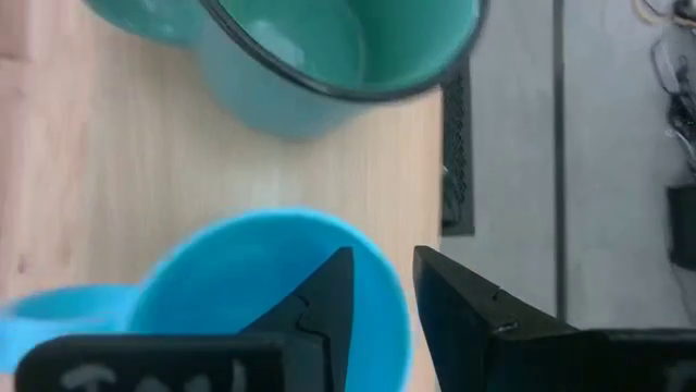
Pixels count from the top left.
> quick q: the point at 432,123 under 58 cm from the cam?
yes
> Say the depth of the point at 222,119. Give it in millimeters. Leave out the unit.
181
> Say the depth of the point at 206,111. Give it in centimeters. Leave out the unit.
17.8
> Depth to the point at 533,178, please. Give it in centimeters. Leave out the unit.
168.5
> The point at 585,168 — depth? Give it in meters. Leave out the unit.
1.836
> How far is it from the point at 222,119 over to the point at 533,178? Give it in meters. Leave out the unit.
1.777
